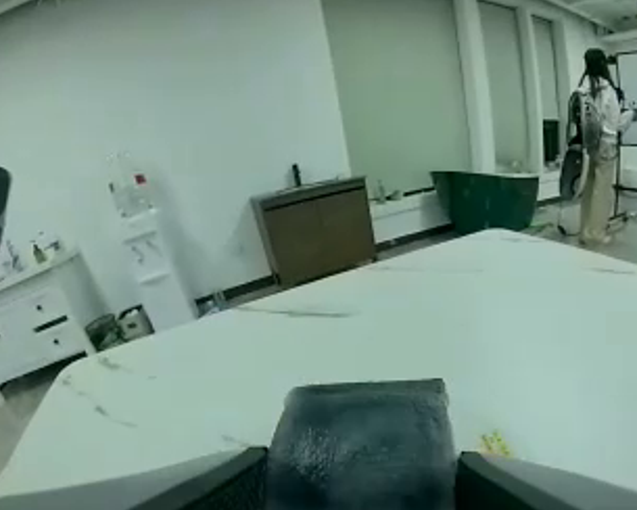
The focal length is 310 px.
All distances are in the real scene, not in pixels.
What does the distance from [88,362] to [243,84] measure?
251.5 cm

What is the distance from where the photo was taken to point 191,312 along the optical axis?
2316 mm

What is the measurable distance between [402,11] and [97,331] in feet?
12.67

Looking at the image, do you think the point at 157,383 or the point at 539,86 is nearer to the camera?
the point at 157,383

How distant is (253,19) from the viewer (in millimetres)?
2290

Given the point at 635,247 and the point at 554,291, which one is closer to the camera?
the point at 554,291

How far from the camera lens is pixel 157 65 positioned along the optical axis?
7.138 feet

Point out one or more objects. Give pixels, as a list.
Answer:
- small dark-grey block (358, 485)

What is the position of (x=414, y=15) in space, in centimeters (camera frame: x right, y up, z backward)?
(87.0, 243.2, -274.7)

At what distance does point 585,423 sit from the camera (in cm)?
13.3

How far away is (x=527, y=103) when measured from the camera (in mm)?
3280

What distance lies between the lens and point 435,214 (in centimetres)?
303.8

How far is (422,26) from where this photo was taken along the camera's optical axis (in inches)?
109.98

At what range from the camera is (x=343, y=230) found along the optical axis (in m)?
2.32

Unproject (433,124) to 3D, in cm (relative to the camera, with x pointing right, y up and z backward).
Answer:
(113.8, 137.1, -304.3)

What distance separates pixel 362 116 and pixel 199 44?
1481 mm

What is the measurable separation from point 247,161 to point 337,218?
34.38 inches
